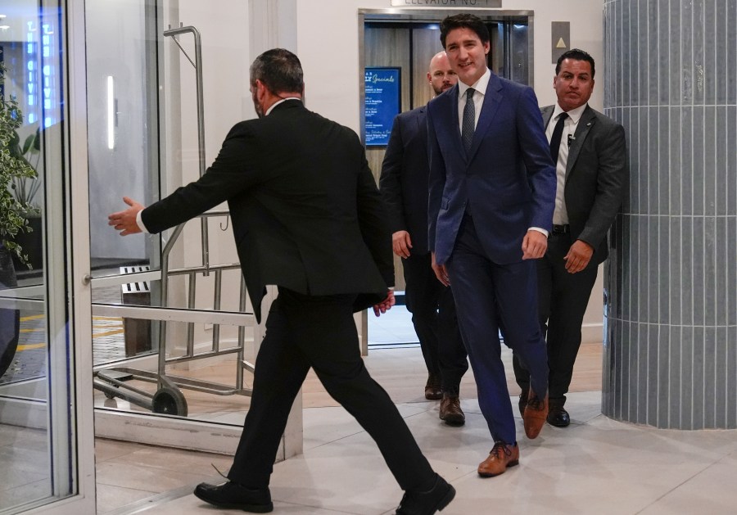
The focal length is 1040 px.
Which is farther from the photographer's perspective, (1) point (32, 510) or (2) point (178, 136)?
(2) point (178, 136)

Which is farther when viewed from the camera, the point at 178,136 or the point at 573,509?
the point at 178,136

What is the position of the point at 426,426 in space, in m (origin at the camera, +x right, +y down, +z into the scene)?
(0.25, 0.74, 4.55)

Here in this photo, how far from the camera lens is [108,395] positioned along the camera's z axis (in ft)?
15.2

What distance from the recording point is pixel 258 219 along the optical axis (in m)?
3.08

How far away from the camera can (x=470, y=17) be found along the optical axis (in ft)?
12.4

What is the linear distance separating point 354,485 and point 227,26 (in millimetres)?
1850

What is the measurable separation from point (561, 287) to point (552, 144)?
2.06ft

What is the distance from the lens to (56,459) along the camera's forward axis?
320cm

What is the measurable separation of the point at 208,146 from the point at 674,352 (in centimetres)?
213

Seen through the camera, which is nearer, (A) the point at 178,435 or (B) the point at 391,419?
(B) the point at 391,419

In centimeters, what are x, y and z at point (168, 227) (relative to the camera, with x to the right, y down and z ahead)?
(-59, -9, 309)

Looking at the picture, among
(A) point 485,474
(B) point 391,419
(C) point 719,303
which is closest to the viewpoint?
(B) point 391,419

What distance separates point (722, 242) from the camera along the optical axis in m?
4.38

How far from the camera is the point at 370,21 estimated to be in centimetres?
753

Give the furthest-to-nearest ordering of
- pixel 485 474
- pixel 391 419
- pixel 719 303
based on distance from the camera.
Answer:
pixel 719 303 → pixel 485 474 → pixel 391 419

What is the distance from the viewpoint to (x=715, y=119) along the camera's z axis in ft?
14.3

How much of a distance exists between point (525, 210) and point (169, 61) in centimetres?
169

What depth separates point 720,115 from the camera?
4352 mm

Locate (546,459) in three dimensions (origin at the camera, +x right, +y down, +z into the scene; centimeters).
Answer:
(67, 77, 396)

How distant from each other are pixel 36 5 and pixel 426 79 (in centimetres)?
489

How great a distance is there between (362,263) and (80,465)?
1069mm

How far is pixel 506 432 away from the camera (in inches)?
148
